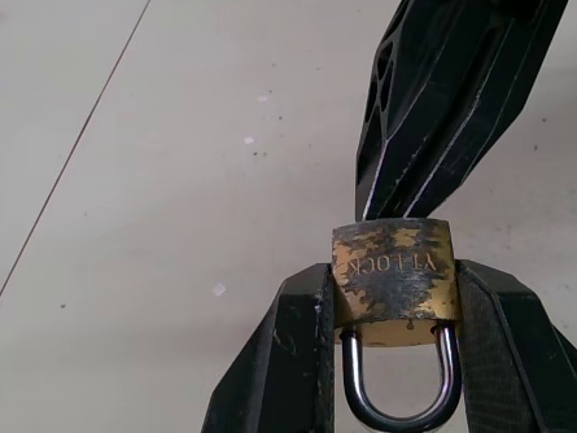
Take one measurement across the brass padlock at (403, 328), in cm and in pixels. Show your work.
Actual size ≈ 2.0 cm
Edges: (343, 330), (454, 327)
Size in the image = √((454 - 343)² + (330 - 327)²) = 111 px
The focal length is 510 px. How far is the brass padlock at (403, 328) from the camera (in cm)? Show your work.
Distance = focal length × actual size / size in the image = 510 × 2.0 / 111 = 9.2 cm
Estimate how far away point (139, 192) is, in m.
0.237
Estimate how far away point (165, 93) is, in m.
0.286
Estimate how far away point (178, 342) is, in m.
0.184
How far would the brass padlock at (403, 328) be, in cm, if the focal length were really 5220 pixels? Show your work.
Distance = focal length × actual size / size in the image = 5220 × 2.0 / 111 = 94.1 cm
